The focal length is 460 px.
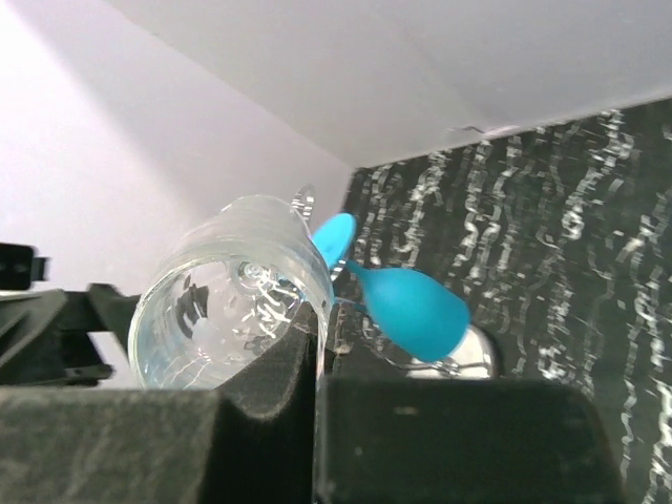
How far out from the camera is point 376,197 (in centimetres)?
99.2

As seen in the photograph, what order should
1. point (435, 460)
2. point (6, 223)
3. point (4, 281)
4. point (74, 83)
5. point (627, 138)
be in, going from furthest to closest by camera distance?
1. point (74, 83)
2. point (6, 223)
3. point (627, 138)
4. point (4, 281)
5. point (435, 460)

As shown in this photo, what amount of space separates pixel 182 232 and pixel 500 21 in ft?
2.116

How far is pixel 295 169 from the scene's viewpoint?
102.4 cm

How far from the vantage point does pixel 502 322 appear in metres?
0.634

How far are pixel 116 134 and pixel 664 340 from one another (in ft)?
2.863

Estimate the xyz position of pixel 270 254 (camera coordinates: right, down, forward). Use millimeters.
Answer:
(-19, 1, 135)

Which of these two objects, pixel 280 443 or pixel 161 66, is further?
pixel 161 66

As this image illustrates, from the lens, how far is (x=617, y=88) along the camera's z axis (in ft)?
2.020

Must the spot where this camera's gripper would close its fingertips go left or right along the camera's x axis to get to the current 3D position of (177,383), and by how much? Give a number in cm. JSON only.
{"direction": "left", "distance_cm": 4.5}

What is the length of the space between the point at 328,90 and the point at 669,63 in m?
0.532

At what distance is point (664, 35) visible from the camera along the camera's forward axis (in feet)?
1.724

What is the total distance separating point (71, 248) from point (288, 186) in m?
0.437

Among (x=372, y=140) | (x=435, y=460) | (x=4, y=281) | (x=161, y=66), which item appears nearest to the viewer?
(x=435, y=460)

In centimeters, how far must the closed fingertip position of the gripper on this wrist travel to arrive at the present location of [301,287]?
1.8

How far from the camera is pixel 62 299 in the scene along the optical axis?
29.8 cm

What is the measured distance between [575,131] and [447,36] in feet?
0.780

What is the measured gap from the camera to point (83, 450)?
3.1 centimetres

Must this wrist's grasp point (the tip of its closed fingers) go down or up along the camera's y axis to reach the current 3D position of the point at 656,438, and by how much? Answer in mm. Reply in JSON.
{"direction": "down", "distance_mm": 170}

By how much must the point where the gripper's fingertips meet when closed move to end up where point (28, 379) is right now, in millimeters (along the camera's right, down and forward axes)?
(-204, 67, 161)

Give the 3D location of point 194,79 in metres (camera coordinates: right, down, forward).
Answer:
(-0.275, -0.337, 0.896)

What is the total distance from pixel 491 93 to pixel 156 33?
2.028ft

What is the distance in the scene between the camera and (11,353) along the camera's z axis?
0.998ft

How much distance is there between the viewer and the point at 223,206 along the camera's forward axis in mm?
927

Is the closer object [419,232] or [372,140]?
[419,232]

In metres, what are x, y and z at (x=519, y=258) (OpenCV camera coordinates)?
(0.267, 0.010, 0.654)
